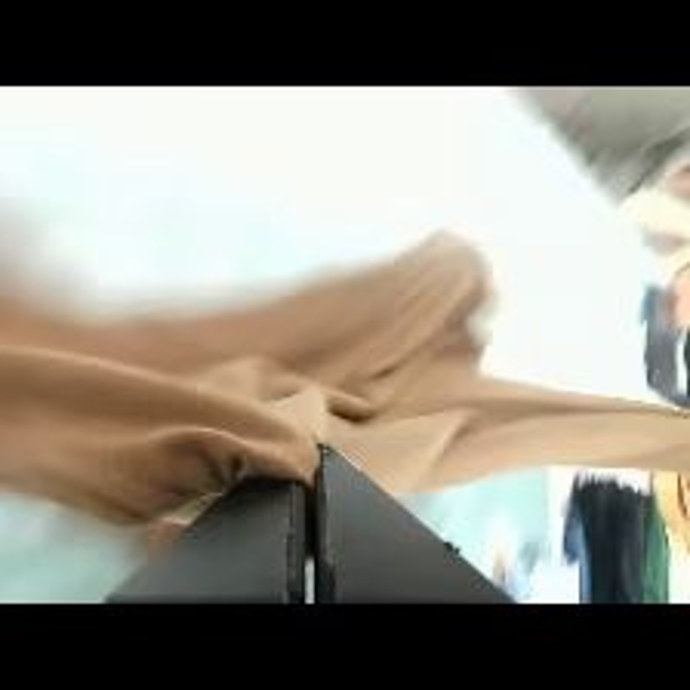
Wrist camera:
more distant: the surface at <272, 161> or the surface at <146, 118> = The surface at <272, 161>
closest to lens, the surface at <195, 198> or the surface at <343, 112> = The surface at <195, 198>
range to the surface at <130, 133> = 405 mm
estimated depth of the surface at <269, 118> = 500 mm
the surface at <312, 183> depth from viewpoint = 535 mm
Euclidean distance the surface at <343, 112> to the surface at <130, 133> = 216 mm
